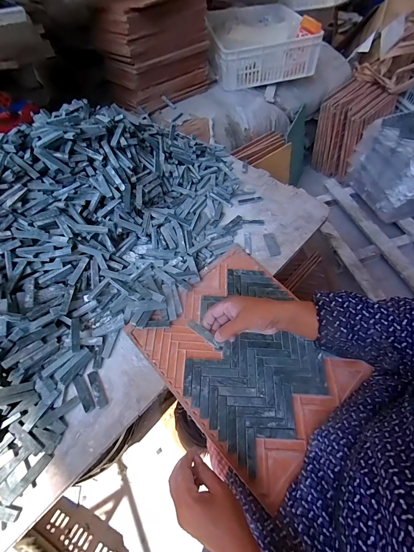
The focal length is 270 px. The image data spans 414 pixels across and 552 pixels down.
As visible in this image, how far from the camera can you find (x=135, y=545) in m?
0.668

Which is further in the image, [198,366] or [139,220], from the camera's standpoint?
[139,220]

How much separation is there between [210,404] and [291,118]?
4.052ft

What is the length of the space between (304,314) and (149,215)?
41.1 centimetres

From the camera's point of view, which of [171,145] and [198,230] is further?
[171,145]

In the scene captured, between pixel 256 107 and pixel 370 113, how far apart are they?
22.90 inches

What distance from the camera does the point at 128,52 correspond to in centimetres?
81.1

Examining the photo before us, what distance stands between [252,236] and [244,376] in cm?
31.1

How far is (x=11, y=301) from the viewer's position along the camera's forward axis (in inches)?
18.61

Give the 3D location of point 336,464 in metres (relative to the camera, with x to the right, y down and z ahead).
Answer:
(0.170, 0.248, 0.353)

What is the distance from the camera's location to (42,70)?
1.075m

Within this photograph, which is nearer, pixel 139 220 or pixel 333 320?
pixel 333 320

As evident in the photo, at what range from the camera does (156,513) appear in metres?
0.715

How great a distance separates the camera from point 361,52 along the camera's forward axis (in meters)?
1.411

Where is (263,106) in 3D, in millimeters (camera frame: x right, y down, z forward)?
(229, -689, 1085)

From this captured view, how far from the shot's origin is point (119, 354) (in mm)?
480

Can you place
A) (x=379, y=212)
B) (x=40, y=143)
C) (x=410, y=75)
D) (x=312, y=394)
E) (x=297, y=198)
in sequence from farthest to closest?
(x=410, y=75), (x=379, y=212), (x=297, y=198), (x=40, y=143), (x=312, y=394)

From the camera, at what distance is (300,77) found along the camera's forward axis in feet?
3.770

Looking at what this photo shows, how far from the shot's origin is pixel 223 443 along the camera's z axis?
413mm

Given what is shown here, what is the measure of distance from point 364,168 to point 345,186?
186 mm

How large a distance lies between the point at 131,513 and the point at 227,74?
1.483 meters

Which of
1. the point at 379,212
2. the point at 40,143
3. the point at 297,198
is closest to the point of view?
the point at 40,143

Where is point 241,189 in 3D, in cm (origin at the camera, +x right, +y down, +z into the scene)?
(8.8, -22.2, 68.4)
